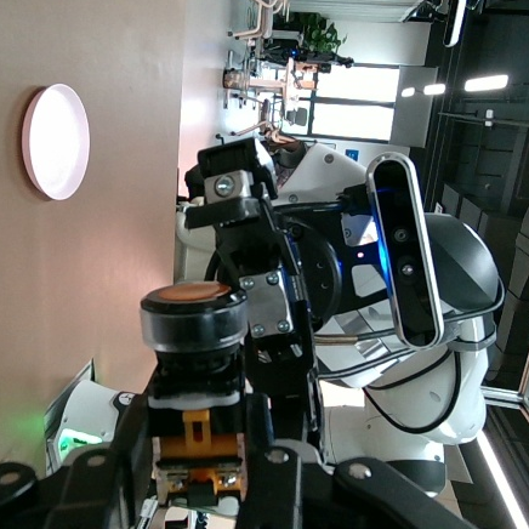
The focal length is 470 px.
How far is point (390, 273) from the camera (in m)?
0.239
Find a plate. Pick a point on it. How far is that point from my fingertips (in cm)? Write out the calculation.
Where the fingertips would meet: pixel (199, 420), depth ≈ 16.4 cm
Plate: pixel (57, 140), depth ≈ 78.1 cm
Forward = object depth - fingertip depth = 78.1 - 16.4 = 61.7 cm
Right of the fingertips ≈ -27.6 cm
Down from the fingertips ≈ -23.4 cm
Total distance = √(forward² + right² + down²) = √(61.7² + (-27.6)² + (-23.4)²) = 71.5 cm
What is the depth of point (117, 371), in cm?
120.5
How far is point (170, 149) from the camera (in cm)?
143.7
